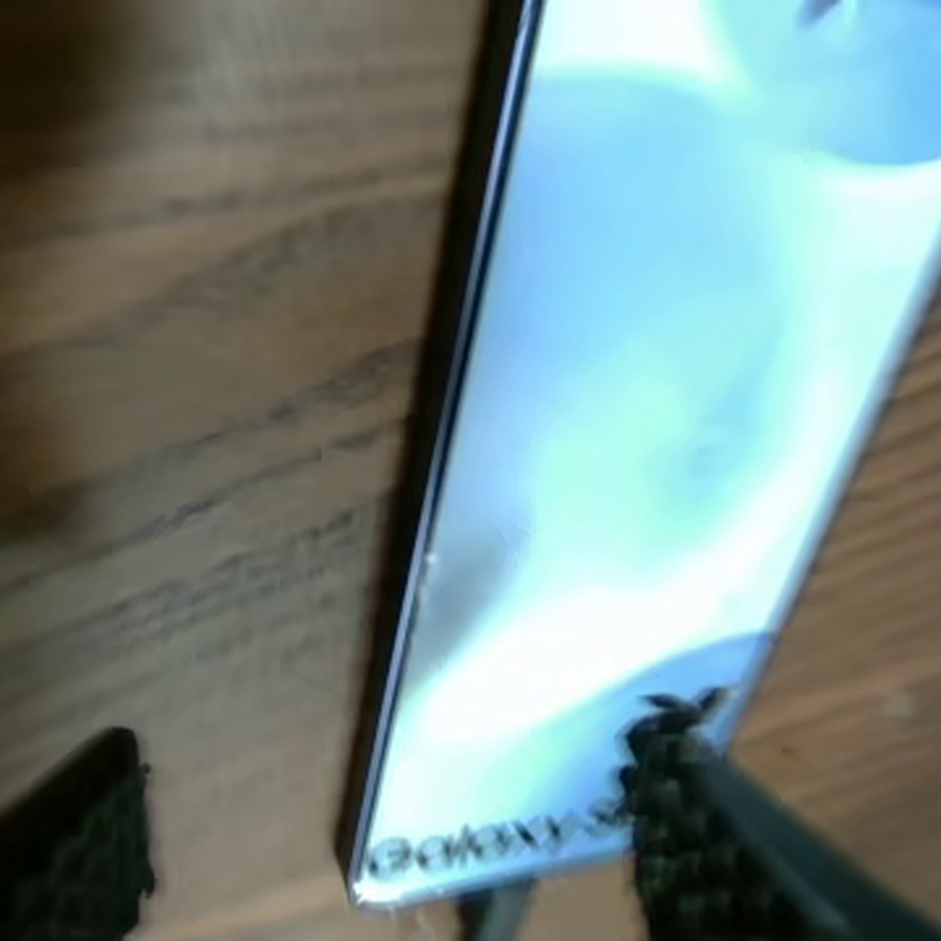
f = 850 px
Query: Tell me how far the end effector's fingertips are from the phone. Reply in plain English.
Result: The Euclidean distance from the gripper fingertips to the phone is 8.7 cm.
